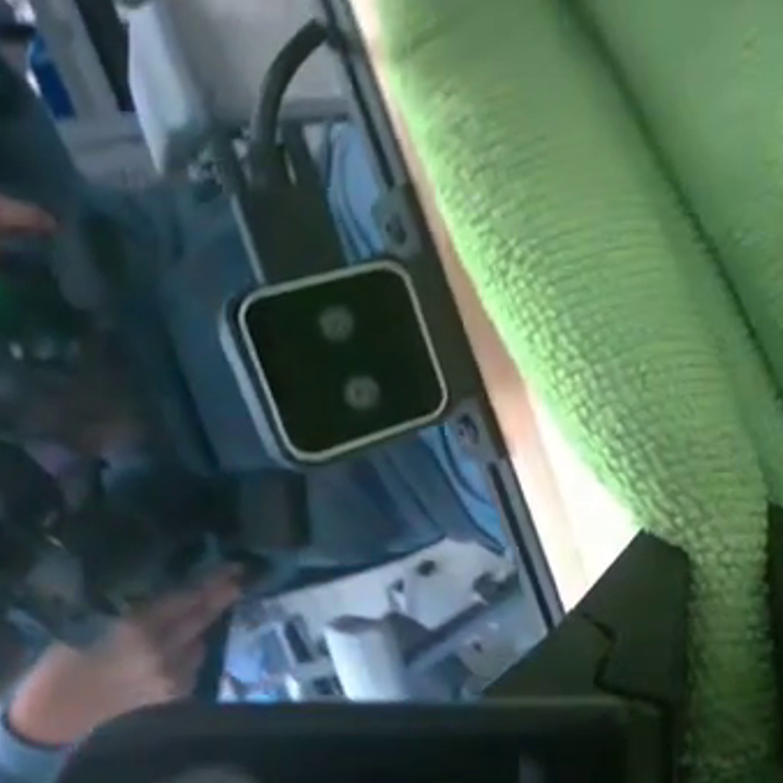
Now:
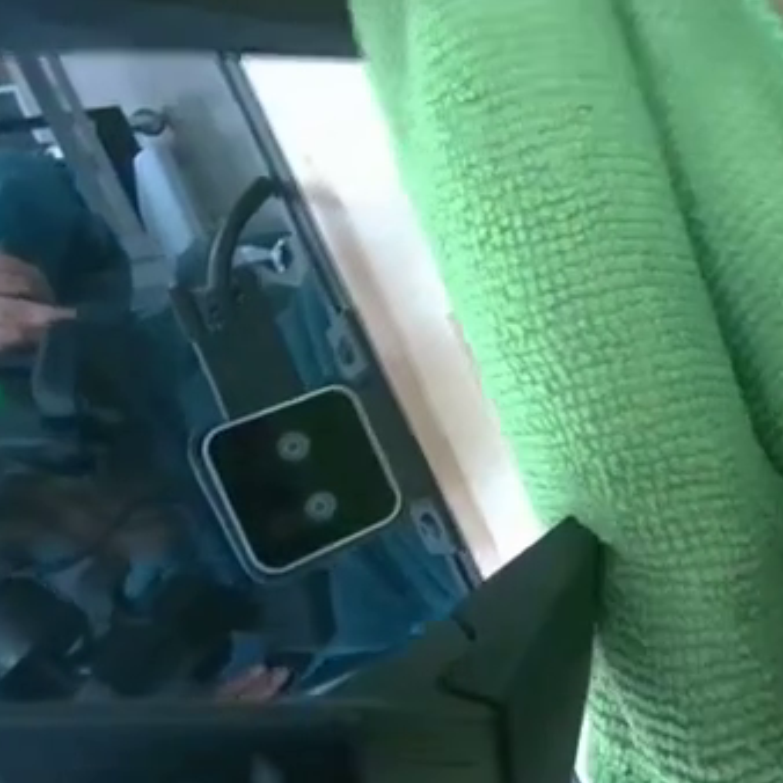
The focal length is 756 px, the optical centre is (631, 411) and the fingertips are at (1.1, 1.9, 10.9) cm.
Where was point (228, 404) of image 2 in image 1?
[265, 271]
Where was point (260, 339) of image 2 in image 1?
[304, 204]
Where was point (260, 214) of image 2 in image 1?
[309, 66]
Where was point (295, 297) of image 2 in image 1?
[344, 163]
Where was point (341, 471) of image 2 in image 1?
[385, 357]
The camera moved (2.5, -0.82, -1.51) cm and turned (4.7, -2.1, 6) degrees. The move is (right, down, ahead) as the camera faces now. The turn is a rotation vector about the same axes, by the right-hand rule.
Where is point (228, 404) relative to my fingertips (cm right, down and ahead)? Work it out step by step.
In image 1: (265, 271)
Lens distortion: small
With the camera's turn undone = (265, 271) rotated by (-4.7, 2.1, -6) degrees = (293, 372)
Disparity in x = 293 − 228 = 65 px
Pixels from centre = 293 − 631 = -338 px
Depth = (focal length × move right − pixels from centre × move ahead) ÷ disparity = (756 × 2.5 − (-338) × (-1.51)) ÷ 65 = (1890 − 510.38) ÷ 65 = 1379.62 ÷ 65 = 21.2 cm
Right of the camera = (x − centre x) × depth ÷ focal length = (228 − 631) × 21.2 ÷ 756 = -11.3 cm
Down from the camera = (y − centre y) × depth ÷ focal length = (404 − 411) × 21.2 ÷ 756 = -0.2 cm
From the fingertips = (right, down, depth) − fingertips = (-11.3, -0.2, 21.2) − (1.1, 1.9, 10.9) = (-12.4, -2.1, 10.3) cm
Between the fingers? no
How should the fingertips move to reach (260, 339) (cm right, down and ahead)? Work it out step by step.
In image 1: (304, 204)
Lens distortion: small
With the camera's turn undone = (304, 204) rotated by (-4.7, 2.1, -6) degrees = (326, 304)
Disparity in x = 326 − 260 = 66 px
Pixels from centre = 326 − 631 = -305 px
Depth = (focal length × move right − pixels from centre × move ahead) ÷ disparity = (756 × 2.5 − (-305) × (-1.51)) ÷ 66 = (1890 − 460.55) ÷ 66 = 1429.45 ÷ 66 = 21.7 cm
Right of the camera = (x − centre x) × depth ÷ focal length = (260 − 631) × 21.7 ÷ 756 = -10.6 cm
Down from the camera = (y − centre y) × depth ÷ focal length = (339 − 411) × 21.7 ÷ 756 = -2.1 cm
From the fingertips = (right, down, depth) − fingertips = (-10.6, -2.1, 21.7) − (1.1, 1.9, 10.9) = (-11.7, -4.0, 10.8) cm
Between the fingers? no
